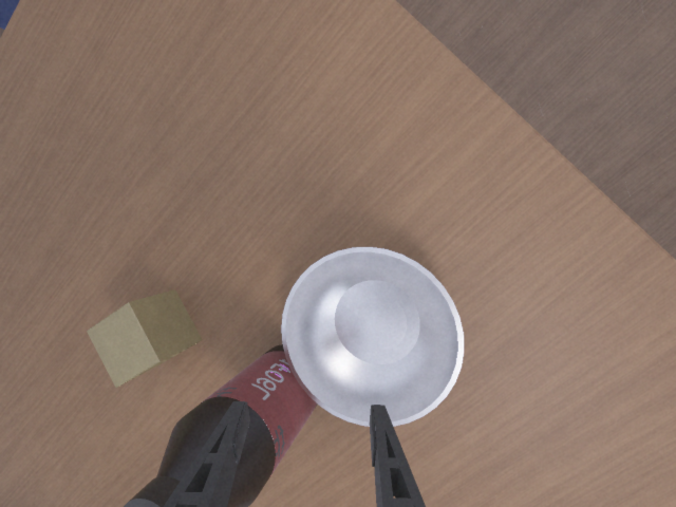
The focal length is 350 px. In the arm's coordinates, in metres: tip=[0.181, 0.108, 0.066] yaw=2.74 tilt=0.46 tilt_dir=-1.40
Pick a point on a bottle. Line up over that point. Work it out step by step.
Bottle: pixel (265, 435)
Going straight down, the gripper lands at: (378, 308)
Gap right in the image ≈ -0.044 m
Gap up in the image ≈ -0.051 m
Image right, in the arm's axes = (cos(yaw), sin(yaw)) = (cos(2.74), sin(2.74)) = (-0.920, 0.391)
Image up, in the arm's axes = (-sin(yaw), cos(yaw)) = (-0.391, -0.920)
Move = gap right × image right + gap up × image up = -0.044 × (-0.920, 0.391) + (-0.051) × (-0.391, -0.920) = (0.060, 0.030) m
New position = tip + move = (0.181, 0.108) + (0.060, 0.030) = (0.241, 0.138) m
Distance to move = √(0.060² + 0.030²) = 0.067 m
Lined up already (within 0.02 m)? 0.067 ≥ 0.02, so no
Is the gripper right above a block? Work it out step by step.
Block: pixel (143, 335)
Going straight down, the gripper lands at: (378, 308)
Gap right in the image ≈ -0.164 m
Gap up in the image ≈ -0.024 m
Image right, in the arm's axes = (cos(yaw), sin(yaw)) = (cos(2.74), sin(2.74)) = (-0.920, 0.391)
Image up, in the arm's axes = (-sin(yaw), cos(yaw)) = (-0.391, -0.920)
Move = gap right × image right + gap up × image up = -0.164 × (-0.920, 0.391) + (-0.024) × (-0.391, -0.920) = (0.160, -0.042) m
New position = tip + move = (0.181, 0.108) + (0.160, -0.042) = (0.341, 0.066) m
Distance to move = √(0.160² + (-0.042)²) = 0.165 m
Lined up (within 0.02 m)? 0.165 ≥ 0.02, so no
